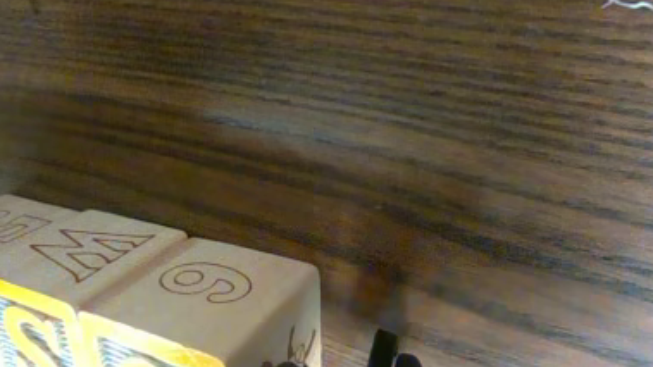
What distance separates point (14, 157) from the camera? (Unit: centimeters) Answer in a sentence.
Seen from the camera, point (14, 157) lies at a depth of 13.4 cm.
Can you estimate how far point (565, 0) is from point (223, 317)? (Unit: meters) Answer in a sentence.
Measured point to point, point (223, 317) and point (565, 0) are 0.068 m apart.
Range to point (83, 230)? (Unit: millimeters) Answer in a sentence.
The depth of point (83, 230) is 117 mm.
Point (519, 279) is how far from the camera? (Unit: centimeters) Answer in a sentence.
From where the picture was taken, point (519, 279) is about 8.9 cm away.
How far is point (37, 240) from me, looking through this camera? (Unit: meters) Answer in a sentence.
In this image, the depth of point (37, 240) is roughly 0.113 m.
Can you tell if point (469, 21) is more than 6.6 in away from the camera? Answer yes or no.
No.
